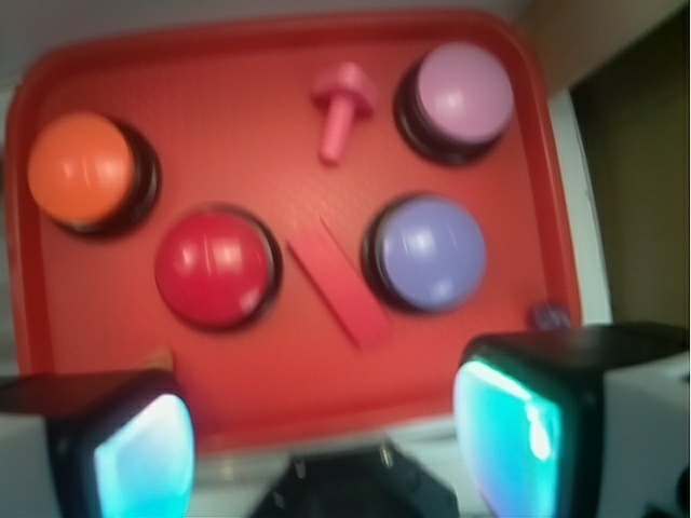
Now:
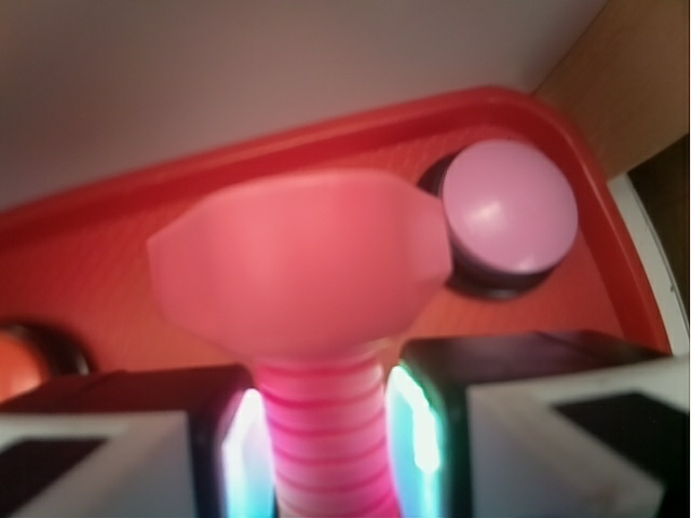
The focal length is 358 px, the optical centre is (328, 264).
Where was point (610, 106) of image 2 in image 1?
[557, 37]
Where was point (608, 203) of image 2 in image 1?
[543, 112]
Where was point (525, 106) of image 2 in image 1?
[498, 29]
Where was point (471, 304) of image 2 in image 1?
[427, 166]
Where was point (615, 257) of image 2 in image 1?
[540, 152]
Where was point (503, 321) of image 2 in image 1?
[448, 182]
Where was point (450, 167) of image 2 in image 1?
[427, 57]
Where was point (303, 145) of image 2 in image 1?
[327, 28]
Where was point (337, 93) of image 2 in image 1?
out of view
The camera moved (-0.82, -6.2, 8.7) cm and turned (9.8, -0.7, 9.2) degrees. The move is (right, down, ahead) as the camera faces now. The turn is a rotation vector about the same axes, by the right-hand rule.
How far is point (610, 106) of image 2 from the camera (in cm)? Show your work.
In image 1: (557, 37)
Lens distortion: too large to triangulate
Depth by eye: about 18.0 cm
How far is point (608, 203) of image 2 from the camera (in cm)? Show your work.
In image 1: (543, 112)
Lens distortion: too large to triangulate
Depth by eye: about 19.5 cm
